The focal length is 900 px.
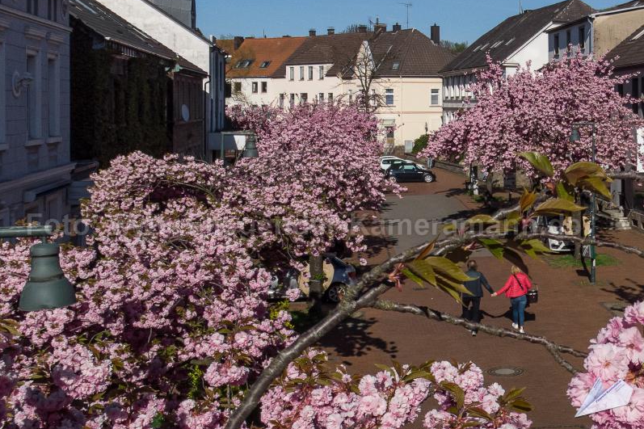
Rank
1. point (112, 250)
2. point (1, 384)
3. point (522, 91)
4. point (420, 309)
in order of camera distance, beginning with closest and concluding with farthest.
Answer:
point (420, 309)
point (1, 384)
point (112, 250)
point (522, 91)

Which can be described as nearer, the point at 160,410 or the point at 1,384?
the point at 1,384

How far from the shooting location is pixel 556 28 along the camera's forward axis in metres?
47.0

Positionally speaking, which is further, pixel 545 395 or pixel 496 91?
pixel 496 91

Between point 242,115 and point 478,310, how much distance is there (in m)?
38.9

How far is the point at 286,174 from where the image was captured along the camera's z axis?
66.8ft

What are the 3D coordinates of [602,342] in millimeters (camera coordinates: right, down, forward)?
(1142, 523, 3651)

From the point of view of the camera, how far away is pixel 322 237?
50.5 ft

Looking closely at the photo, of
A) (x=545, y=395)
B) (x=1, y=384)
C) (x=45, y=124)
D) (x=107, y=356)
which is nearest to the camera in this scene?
(x=1, y=384)

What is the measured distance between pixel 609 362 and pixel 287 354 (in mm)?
1218

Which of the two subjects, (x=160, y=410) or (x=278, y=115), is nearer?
(x=160, y=410)

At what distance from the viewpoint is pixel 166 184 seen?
52.2 feet

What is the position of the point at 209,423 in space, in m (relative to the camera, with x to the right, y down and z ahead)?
(-0.82, 1.54, 6.60)

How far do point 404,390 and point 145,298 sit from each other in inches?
170

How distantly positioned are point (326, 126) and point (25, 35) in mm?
18892

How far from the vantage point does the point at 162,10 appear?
41.7 meters

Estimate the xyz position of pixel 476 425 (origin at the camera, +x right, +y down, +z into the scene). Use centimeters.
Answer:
(94, 129, 549)

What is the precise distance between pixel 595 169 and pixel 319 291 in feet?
61.1

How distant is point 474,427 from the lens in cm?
552

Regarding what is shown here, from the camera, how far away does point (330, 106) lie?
50.4 meters

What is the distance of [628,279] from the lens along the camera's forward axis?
86.2ft

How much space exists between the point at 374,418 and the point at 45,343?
3601 millimetres

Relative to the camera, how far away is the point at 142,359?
8252 mm
